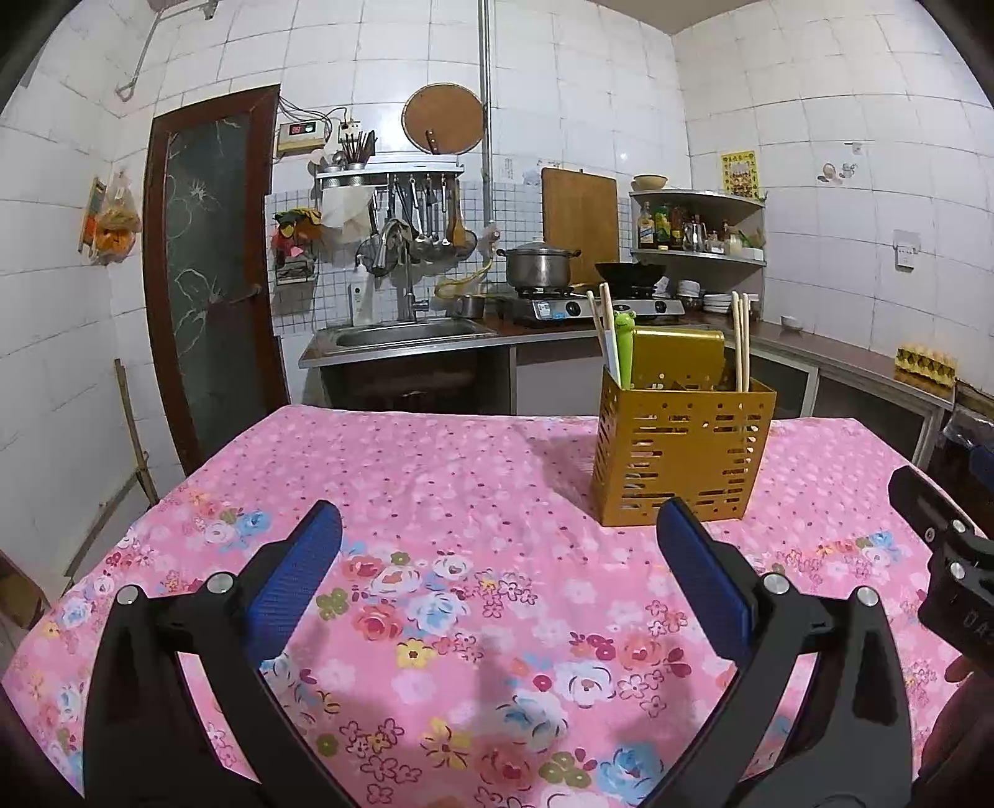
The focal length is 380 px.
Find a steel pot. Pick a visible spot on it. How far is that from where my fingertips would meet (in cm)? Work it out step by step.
Where the fingertips would meet: pixel (495, 496), depth ≈ 13.1 cm
Steel pot: pixel (539, 265), depth ≈ 131.7 cm
Ahead = object depth − fingertip depth = 131.7 − 13.1 = 118.6 cm
Right of the fingertips ≈ 15.6 cm
Down from the fingertips ≈ -50.5 cm
Total distance = √(ahead² + right² + down²) = √(118.6² + 15.6² + (-50.5)²) = 129.8 cm
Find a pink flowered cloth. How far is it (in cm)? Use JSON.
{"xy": [435, 498], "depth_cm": 36.5}
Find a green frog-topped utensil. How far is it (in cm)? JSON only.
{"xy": [625, 348], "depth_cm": 33.1}
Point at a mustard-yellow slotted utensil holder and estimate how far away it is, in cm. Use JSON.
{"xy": [681, 451], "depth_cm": 29.1}
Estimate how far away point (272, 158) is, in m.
1.15
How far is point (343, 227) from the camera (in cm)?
122.4
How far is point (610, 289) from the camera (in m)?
1.51
